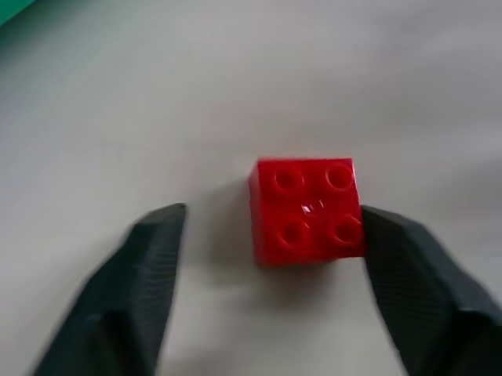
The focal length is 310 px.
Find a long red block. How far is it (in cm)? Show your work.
Location: (306, 207)
Edge pixels: (252, 214), (359, 205)
Apparent size = √((359 - 252)² + (214 - 205)²) = 107 px
Actual size ≈ 3.4 cm
Depth = focal length × actual size / apparent size = 310 × 3.4 / 107 = 9.9 cm
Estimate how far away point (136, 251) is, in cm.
6.9
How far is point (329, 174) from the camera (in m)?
0.10
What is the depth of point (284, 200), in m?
0.09
